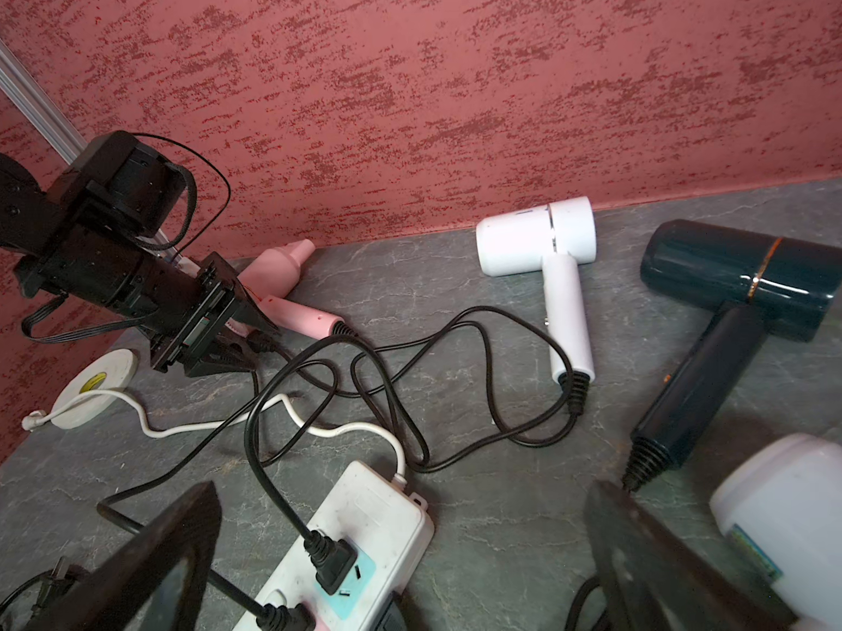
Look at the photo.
Which way should the end effector shift to line up with the long white power strip @ x=371, y=514, left or right? That's left.
How far is it, along the gripper's heading, from the fingertips to the long white power strip @ x=371, y=514 (centimetres)? The long white power strip @ x=371, y=514: 11.2 cm.
